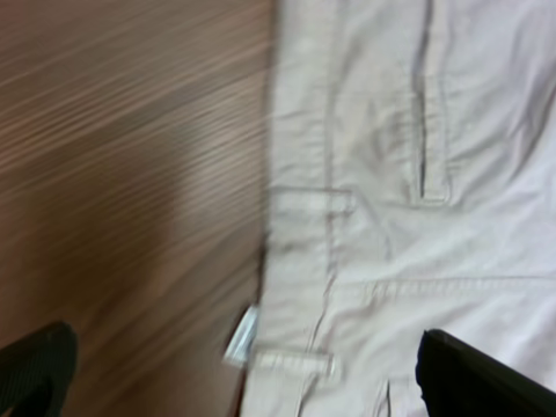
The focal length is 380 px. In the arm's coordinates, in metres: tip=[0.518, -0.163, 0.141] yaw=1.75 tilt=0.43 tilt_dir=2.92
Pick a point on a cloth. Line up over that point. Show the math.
Cloth: at (445, 119)
Where the gripper would land: (207, 246)
Error right in the picture: about 0.164 m
Error up in the picture: about 0.088 m
Picture right, in the arm's axes = (cos(yaw), sin(yaw)) = (cos(1.75), sin(1.75)) = (-0.178, 0.984)
Picture up, in the arm's axes = (-sin(yaw), cos(yaw)) = (-0.984, -0.178)
Move = error right * picture right + error up * picture up = 0.164 * (-0.178, 0.984) + 0.088 * (-0.984, -0.178) = (-0.116, 0.146) m
Goal = tip + move = (0.518, -0.163) + (-0.116, 0.146) = (0.402, -0.017) m
Distance to move = sqrt((-0.116)^2 + 0.146^2) = 0.186 m
Already lined up (within 0.02 m)? 0.186 >= 0.02, so no
